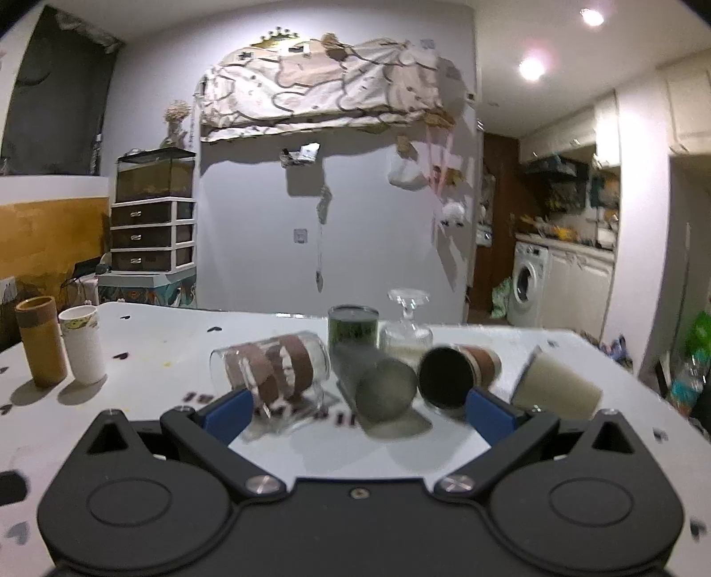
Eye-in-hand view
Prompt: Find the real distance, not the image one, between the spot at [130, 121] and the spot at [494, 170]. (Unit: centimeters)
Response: 308

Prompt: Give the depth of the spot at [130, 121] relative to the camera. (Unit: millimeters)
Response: 1068

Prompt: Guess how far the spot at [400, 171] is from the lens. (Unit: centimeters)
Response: 113

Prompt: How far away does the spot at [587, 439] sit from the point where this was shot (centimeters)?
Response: 6

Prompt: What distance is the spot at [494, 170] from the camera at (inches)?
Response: 115

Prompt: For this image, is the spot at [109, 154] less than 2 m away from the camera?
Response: Yes.

